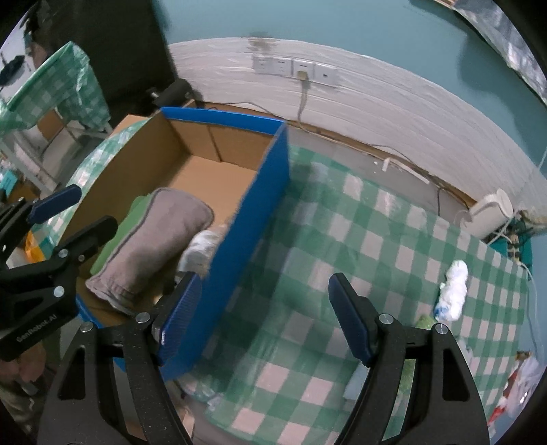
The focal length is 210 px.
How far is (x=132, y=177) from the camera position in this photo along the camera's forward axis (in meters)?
0.287

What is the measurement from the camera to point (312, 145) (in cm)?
84.5

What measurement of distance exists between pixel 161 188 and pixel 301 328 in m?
0.292

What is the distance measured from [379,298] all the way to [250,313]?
0.170 metres

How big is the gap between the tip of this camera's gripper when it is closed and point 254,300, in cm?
12.6

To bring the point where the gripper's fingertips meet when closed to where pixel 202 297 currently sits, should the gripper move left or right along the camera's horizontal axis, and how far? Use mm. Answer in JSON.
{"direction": "left", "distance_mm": 53}

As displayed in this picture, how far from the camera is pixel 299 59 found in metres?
0.593

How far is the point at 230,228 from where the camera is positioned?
17.2 cm

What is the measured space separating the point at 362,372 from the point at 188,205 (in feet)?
1.092

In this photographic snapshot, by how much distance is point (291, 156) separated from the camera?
1.094ft

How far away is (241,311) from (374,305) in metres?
0.172

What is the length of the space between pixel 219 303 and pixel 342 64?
30.05 inches

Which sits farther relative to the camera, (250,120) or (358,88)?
(358,88)

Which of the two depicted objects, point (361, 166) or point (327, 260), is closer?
point (327, 260)

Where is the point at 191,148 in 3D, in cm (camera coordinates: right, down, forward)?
(-13.4, -13.3, 35.4)

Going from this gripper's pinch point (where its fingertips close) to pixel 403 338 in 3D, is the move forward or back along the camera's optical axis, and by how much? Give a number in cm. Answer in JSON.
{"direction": "back", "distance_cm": 7.2}

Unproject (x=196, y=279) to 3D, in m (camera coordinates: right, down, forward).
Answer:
(-0.036, 0.031, 0.106)

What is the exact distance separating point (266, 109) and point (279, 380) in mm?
991

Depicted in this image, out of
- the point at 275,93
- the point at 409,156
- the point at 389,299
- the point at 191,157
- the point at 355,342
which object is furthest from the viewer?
the point at 275,93

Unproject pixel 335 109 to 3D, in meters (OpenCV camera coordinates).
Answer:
(0.279, -0.442, 0.715)

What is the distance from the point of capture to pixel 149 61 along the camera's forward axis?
0.685 m

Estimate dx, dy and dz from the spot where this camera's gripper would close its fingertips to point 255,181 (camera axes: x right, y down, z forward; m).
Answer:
(-0.010, -0.072, 0.059)

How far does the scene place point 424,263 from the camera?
0.808ft

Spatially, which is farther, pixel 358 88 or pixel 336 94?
pixel 336 94

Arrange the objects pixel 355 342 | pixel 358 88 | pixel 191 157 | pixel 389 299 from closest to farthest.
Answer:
pixel 355 342 → pixel 389 299 → pixel 191 157 → pixel 358 88

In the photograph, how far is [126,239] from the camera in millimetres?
258

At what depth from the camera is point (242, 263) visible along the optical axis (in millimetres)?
242
